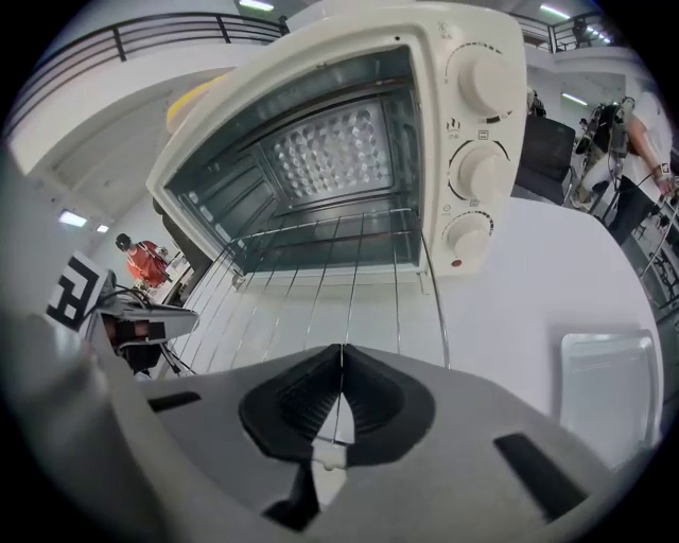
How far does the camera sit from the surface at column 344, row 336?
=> 19.4 cm
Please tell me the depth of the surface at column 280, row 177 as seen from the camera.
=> 36.7 cm
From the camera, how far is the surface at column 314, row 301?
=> 23.5 cm
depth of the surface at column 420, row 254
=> 18.0 cm
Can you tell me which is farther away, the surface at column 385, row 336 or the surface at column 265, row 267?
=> the surface at column 265, row 267
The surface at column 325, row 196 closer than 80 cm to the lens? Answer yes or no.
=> yes
